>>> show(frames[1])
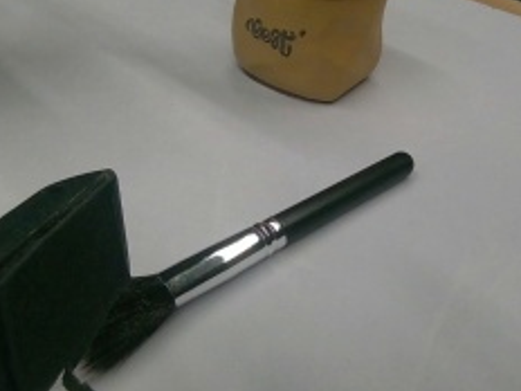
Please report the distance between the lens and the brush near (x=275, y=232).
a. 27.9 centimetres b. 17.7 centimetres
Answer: b
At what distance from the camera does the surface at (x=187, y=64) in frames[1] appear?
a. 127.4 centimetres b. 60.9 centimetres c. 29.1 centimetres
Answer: c
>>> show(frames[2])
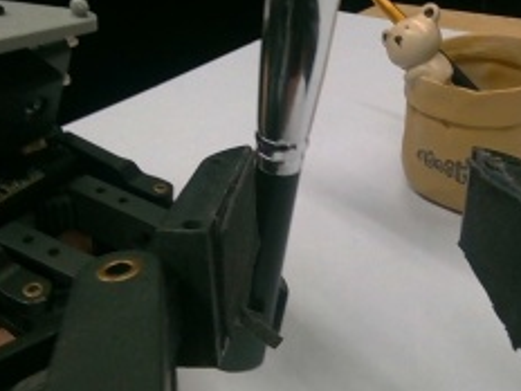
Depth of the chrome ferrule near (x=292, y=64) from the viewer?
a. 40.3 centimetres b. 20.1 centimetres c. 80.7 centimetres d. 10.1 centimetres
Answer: d
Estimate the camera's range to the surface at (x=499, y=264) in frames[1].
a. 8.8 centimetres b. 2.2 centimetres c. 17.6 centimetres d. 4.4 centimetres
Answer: c
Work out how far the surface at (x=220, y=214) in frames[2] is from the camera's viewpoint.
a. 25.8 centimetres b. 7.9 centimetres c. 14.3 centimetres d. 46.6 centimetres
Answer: b
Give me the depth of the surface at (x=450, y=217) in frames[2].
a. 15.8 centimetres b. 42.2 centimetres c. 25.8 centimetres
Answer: c
